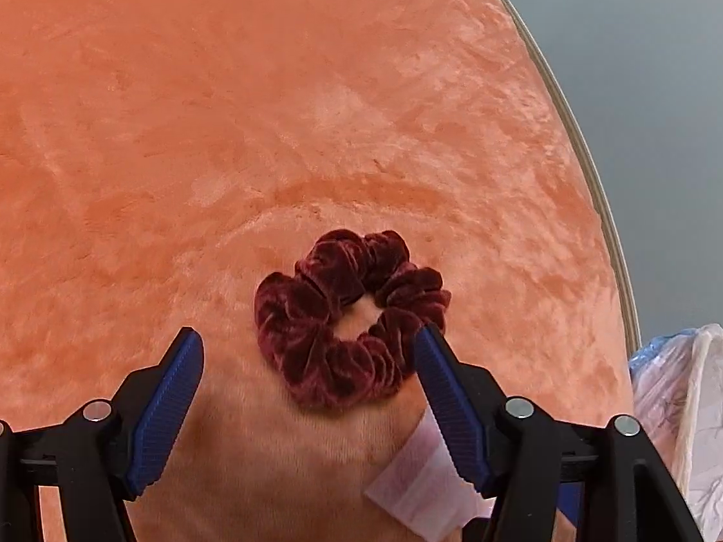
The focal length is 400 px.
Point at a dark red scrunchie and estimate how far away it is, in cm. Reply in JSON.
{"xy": [328, 372], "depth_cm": 12.9}
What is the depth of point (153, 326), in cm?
14.7
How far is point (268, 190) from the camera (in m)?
0.19
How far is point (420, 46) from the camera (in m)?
0.27
